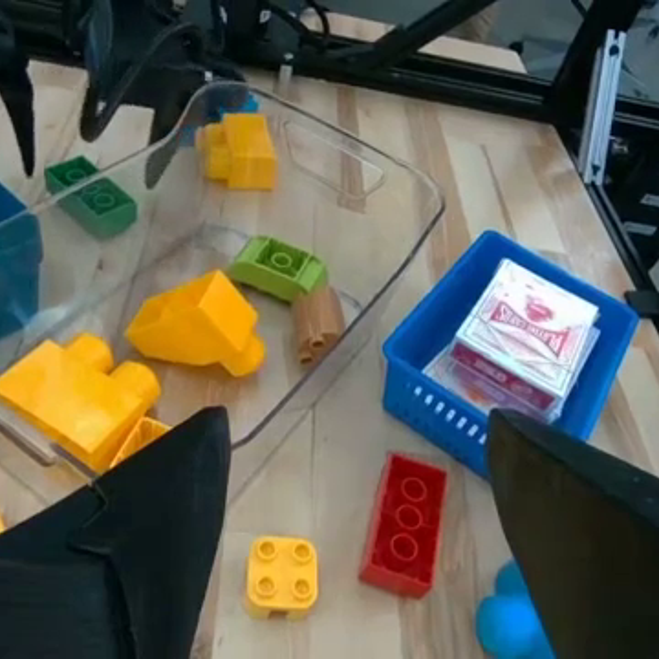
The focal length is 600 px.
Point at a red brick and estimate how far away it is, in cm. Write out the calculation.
Position in the image: (403, 522)
Endpoints: (393, 592), (421, 461)
Size in pixels = √((421 − 393)² + (592 − 461)²) = 134 px
Actual size ≈ 6.8 cm
Distance from the camera = focal length × actual size ÷ size in pixels = 600 × 6.8 ÷ 134 = 30.4 cm
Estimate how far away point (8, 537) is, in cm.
6.1
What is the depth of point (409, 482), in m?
0.31
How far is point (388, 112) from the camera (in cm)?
61.0
